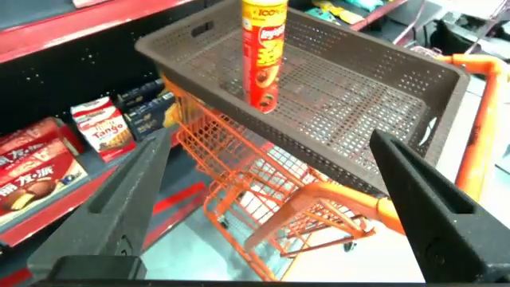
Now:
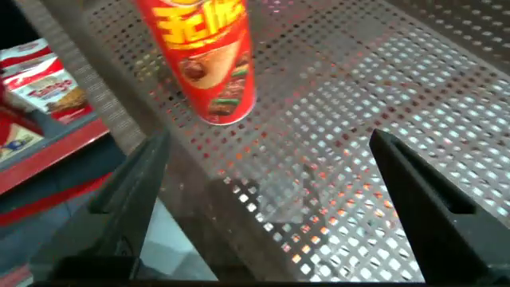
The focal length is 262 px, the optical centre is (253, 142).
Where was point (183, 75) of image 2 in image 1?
[255, 79]
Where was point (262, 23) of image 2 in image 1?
hidden
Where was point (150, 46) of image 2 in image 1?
[210, 84]
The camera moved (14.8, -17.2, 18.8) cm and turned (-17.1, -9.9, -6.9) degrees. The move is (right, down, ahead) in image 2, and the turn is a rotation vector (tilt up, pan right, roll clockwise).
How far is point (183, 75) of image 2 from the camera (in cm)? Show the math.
In image 1: (255, 79)
Lens distortion: small
Without the rotation = (255, 79) rotated by (17.1, 9.9, 6.9) degrees = (318, -12)
Disparity in x = 318 − 183 = 135 px
Pixels from centre = 318 − 253 = 65 px
Depth = (focal length × move right − pixels from centre × move ahead) / disparity = (262 × 14.8 − 65 × 18.8) / 135 = (3877.6 − 1222) / 135 = 2655.6 / 135 = 19.7 cm
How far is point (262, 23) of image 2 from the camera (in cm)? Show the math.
In image 1: hidden, so can't triangulate
Depth ≈ 30.9 cm
